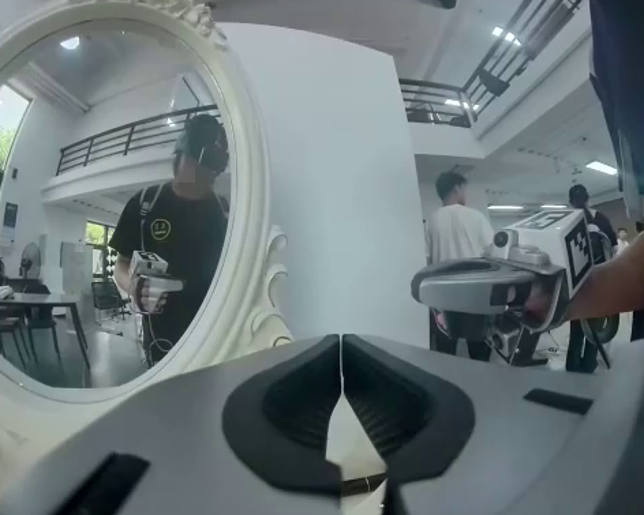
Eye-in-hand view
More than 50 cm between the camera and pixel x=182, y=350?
No.
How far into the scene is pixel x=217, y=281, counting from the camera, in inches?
~11.2 in.
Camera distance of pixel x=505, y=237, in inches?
~6.8 in.
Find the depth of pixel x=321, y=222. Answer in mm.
~611 mm.
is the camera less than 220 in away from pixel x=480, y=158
Yes.
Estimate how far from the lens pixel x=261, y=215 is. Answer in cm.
~31.0 cm.
